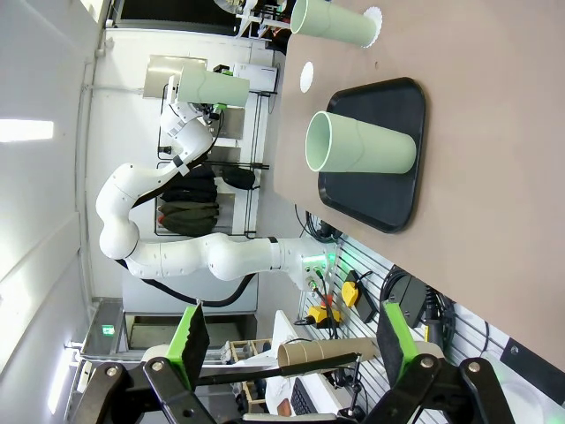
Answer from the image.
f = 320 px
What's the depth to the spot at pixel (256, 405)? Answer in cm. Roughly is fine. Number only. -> 264
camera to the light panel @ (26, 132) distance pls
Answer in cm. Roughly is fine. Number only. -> 227
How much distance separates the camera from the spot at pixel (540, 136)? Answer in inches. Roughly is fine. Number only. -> 10
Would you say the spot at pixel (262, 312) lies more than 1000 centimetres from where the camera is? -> no
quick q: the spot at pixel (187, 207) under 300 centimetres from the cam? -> no
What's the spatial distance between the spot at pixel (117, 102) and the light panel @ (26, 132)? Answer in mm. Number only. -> 1746
